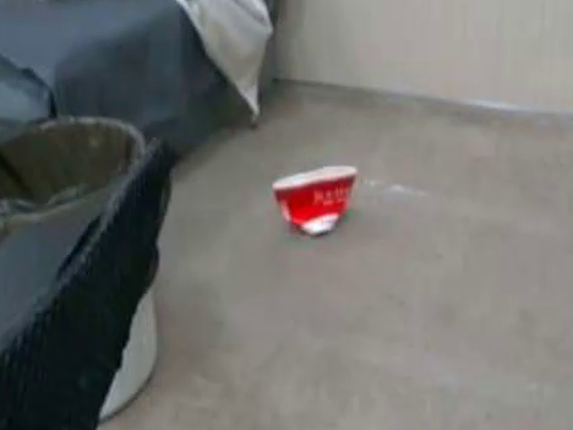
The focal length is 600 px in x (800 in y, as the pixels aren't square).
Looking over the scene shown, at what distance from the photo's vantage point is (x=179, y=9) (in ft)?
4.418

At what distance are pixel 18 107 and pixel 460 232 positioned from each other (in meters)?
0.823

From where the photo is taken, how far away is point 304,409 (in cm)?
81.6

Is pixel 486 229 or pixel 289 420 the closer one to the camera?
pixel 289 420

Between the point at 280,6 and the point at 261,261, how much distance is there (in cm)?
81.3

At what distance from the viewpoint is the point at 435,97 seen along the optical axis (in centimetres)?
159.4

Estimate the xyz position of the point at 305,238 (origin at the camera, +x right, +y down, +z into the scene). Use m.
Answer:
(0.039, 0.032, 1.138)

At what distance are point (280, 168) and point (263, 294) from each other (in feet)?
1.275

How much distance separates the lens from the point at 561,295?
0.921 meters

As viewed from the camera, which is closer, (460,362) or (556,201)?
(460,362)

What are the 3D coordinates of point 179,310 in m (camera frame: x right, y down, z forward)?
(-0.169, 0.116, 1.019)

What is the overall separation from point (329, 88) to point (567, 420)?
1.128 metres

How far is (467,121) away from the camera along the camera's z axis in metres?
1.465

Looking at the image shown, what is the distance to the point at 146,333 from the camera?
0.887 metres

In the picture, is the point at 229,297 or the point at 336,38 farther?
the point at 336,38

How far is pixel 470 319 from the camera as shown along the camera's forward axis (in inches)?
35.82

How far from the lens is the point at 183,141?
1445 mm

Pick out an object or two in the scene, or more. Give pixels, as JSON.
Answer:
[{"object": "trash can", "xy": [39, 200]}]
